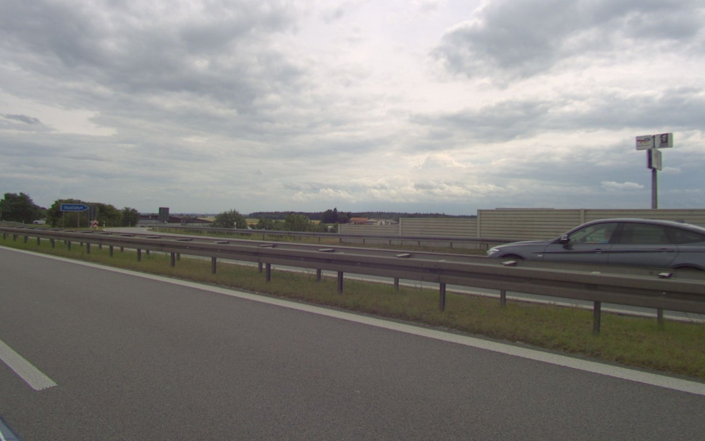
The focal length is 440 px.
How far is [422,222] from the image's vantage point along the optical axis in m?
25.9

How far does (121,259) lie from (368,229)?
16877 mm

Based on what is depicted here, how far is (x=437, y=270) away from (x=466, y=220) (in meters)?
18.8

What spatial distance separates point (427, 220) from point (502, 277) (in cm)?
2030

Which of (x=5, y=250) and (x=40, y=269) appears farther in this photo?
(x=5, y=250)

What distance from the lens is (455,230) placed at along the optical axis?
969 inches

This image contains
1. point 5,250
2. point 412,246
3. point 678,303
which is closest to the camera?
point 678,303

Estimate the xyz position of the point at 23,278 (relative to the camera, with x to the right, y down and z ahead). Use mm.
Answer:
(-7799, 1327, 10134)

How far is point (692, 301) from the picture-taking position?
174 inches

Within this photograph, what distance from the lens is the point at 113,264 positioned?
12504 mm

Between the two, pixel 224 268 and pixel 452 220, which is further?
pixel 452 220

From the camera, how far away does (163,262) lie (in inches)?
517

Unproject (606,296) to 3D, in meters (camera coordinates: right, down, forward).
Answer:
(2.73, 0.79, 4.81)

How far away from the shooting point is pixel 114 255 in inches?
575

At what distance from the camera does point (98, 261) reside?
13.4 m

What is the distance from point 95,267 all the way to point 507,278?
11145 millimetres

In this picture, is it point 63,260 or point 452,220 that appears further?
point 452,220

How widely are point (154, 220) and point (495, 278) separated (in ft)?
240

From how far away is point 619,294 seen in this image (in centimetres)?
479

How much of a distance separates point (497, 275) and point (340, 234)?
24.5 m

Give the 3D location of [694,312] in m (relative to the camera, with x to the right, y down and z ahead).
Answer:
(3.30, 0.86, 4.36)

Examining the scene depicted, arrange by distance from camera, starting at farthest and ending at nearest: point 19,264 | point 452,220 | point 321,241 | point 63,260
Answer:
1. point 321,241
2. point 452,220
3. point 63,260
4. point 19,264

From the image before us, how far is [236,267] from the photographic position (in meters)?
11.8
